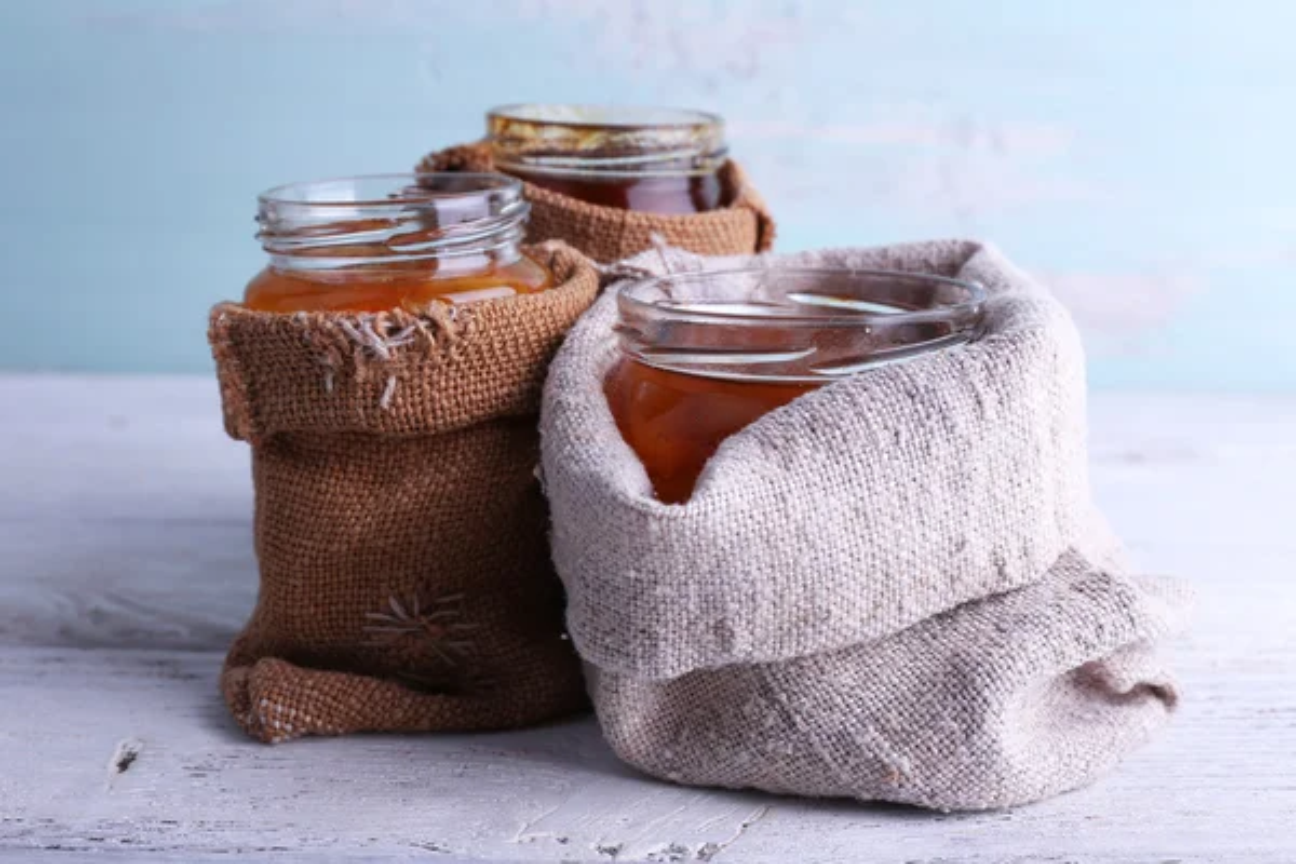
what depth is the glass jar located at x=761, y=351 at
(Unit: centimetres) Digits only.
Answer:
52.1
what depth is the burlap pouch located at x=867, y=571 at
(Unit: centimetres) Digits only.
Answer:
49.7
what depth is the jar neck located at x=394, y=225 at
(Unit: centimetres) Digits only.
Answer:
55.3
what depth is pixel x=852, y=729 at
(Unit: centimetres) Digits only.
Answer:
50.5
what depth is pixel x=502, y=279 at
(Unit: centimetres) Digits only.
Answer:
56.5
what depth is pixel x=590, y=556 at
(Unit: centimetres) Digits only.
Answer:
50.2
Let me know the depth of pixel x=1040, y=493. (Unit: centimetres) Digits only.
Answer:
51.5
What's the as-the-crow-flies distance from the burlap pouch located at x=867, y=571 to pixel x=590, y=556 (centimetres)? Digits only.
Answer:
5.9
